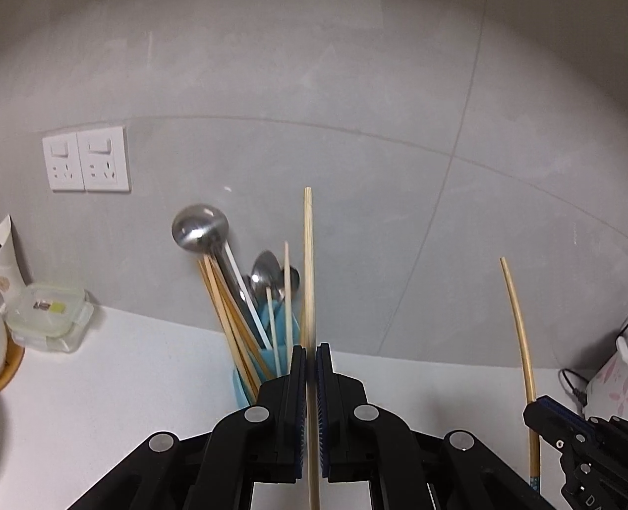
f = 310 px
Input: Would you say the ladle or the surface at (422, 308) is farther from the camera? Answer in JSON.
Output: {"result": "surface at (422, 308)"}
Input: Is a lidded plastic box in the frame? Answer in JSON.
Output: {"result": true}
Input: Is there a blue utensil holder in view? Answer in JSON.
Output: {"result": true}
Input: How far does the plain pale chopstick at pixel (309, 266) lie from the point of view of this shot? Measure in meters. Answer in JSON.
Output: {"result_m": 0.148}
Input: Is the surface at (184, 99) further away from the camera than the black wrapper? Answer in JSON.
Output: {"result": null}
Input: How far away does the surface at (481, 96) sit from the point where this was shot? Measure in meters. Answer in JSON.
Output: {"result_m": 0.260}
